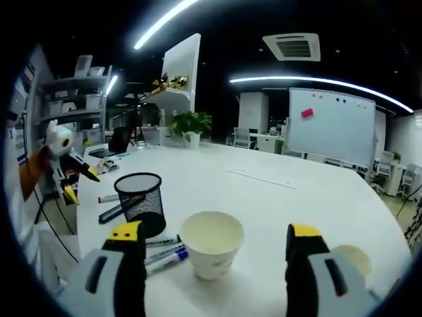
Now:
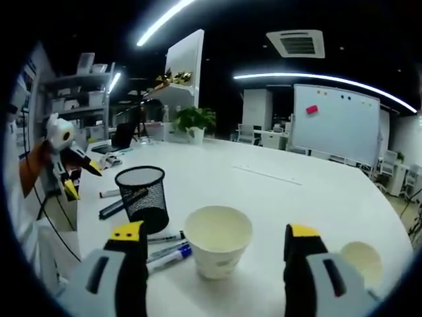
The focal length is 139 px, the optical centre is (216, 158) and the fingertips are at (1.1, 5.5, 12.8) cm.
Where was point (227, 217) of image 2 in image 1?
[221, 222]
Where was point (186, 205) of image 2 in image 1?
[183, 209]
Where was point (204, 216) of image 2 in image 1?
[200, 220]
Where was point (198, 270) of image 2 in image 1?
[195, 271]
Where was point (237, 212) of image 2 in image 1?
[231, 218]
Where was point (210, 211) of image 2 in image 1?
[205, 215]
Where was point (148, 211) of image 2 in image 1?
[146, 216]
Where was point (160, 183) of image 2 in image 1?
[157, 189]
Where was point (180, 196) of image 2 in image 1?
[177, 201]
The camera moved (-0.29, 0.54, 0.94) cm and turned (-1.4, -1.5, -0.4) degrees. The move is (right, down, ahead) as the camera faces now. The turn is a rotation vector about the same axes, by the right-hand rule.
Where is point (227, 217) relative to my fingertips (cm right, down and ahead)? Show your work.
Match in image 1: (221, 222)
Lens distortion: small
Corrected for the turn = (221, 222) rotated by (1.4, 1.5, 0.4) degrees = (224, 218)
Disparity in x = 224 - 227 = -3 px, too small to triangulate
Estimated depth ≈ 15.1 cm
Right of the camera ≈ 1.3 cm
Down from the camera ≈ 6.8 cm
From the fingertips = (right, down, depth) - fingertips = (1.3, 6.8, 15.1) - (1.1, 5.5, 12.8) = (0.2, 1.3, 2.3) cm
If I closed now, would that point be between the fingertips? no
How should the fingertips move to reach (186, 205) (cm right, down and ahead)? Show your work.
Match in image 1: (183, 209)
Lens distortion: small
Corrected for the turn = (183, 209) rotated by (1.4, 1.5, 0.4) degrees = (187, 205)
Disparity in x = 187 - 186 = 1 px, too small to triangulate
Estimated depth ≈ 29.4 cm
Right of the camera ≈ -6.7 cm
Down from the camera ≈ 10.5 cm
From the fingertips = (right, down, depth) - fingertips = (-6.7, 10.5, 29.4) - (1.1, 5.5, 12.8) = (-7.8, 5.0, 16.6) cm
If I closed now, would that point be between the fingertips? no
